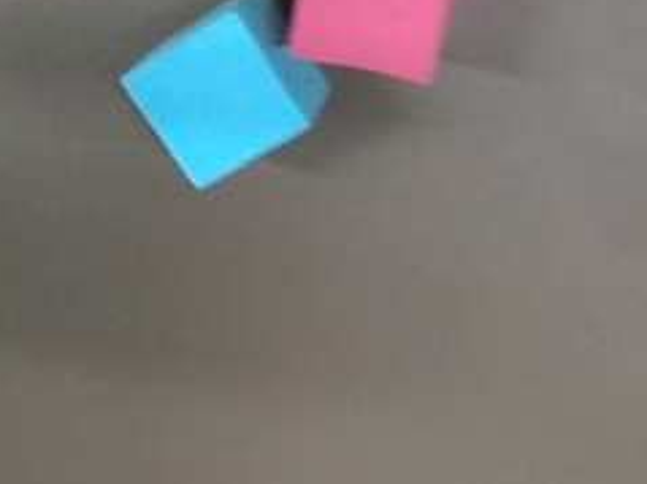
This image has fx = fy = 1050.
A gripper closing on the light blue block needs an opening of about 7 cm.
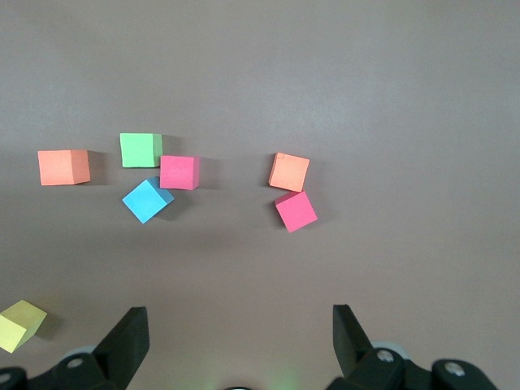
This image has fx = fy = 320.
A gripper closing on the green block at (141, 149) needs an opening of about 7 cm.
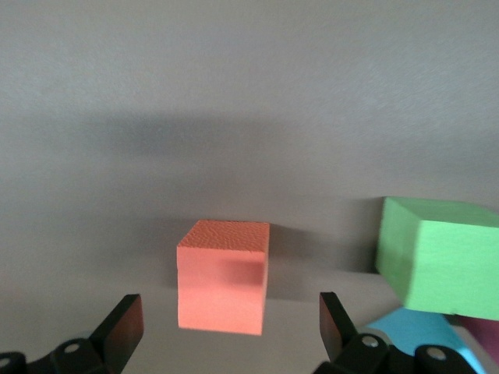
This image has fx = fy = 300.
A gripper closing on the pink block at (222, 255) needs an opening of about 6 cm.
